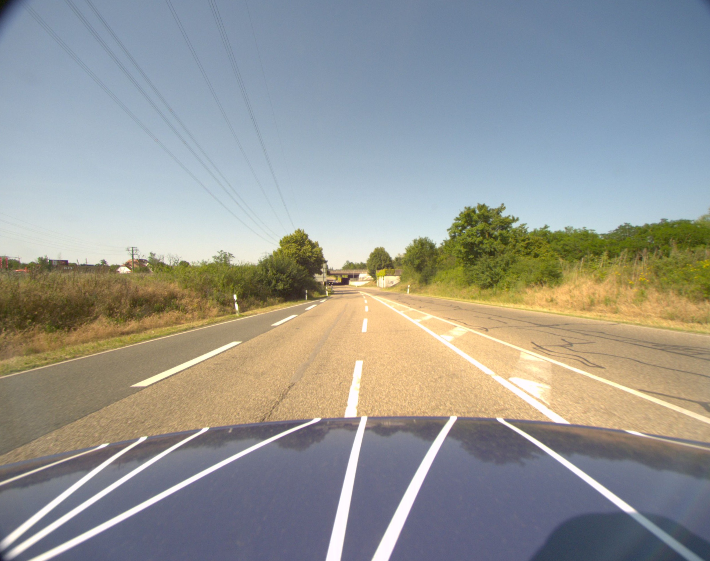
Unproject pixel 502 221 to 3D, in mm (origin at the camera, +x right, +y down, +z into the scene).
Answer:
(12839, -5107, 22655)

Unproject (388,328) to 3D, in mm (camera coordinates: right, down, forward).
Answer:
(1221, 1726, 9456)

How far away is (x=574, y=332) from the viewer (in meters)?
7.79

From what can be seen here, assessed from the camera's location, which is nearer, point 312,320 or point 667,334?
point 667,334

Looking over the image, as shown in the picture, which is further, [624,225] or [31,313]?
[624,225]

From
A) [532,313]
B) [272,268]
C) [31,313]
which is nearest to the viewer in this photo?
[31,313]

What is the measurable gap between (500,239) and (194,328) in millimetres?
22791

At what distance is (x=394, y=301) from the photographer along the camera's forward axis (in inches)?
839

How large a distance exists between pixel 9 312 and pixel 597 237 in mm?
62130

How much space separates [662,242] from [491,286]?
28663 mm

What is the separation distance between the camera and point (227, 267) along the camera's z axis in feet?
63.2

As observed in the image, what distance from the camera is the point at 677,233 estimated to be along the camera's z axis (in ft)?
96.4

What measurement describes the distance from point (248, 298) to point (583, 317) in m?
19.9

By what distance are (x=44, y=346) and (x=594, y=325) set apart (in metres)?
17.1

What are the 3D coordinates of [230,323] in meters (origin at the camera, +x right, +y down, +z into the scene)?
(-5.63, 1.97, 12.14)

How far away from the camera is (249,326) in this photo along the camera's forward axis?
1120 centimetres

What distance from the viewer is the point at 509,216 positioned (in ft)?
77.5

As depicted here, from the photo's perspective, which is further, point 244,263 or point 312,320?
point 244,263

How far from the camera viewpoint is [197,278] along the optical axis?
15.6 meters

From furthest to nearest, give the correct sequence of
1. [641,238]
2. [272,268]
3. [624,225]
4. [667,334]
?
[624,225] > [641,238] > [272,268] > [667,334]

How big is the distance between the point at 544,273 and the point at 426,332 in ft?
43.9

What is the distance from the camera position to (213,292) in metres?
16.3

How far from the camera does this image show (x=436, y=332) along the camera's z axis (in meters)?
8.39
